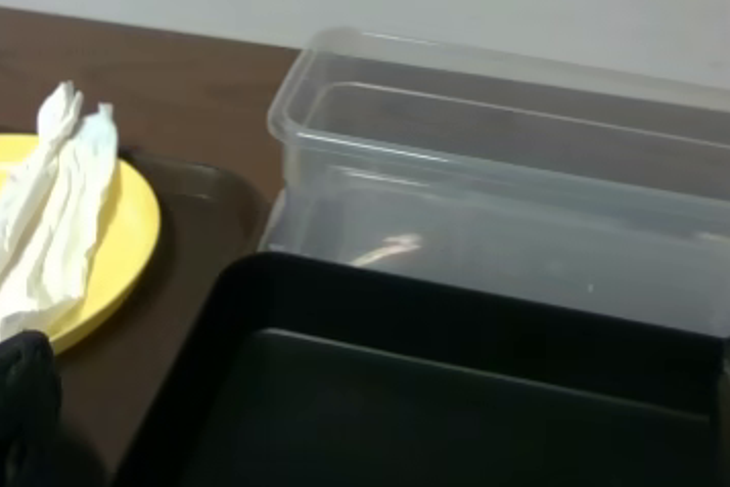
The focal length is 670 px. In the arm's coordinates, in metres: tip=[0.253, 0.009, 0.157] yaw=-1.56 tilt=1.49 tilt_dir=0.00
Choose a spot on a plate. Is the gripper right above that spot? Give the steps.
Plate: at (119, 224)
Going straight down, the gripper lands: below the image
Error right in the image ≈ -0.127 m
Error up in the image ≈ 0.221 m
Image right, in the arm's axes = (cos(yaw), sin(yaw)) = (cos(-1.56), sin(-1.56)) = (0.011, -1.000)
Image up, in the arm's axes = (-sin(yaw), cos(yaw)) = (1.000, 0.011)
Move = error right × image right + error up × image up = -0.127 × (0.011, -1.000) + 0.221 × (1.000, 0.011) = (0.220, 0.129) m
Goal = tip + move = (0.253, 0.009) + (0.220, 0.129) = (0.473, 0.138) m
Distance to move = √(0.220² + 0.129²) = 0.255 m
Lined up (within 0.02 m)? 0.255 ≥ 0.02, so no
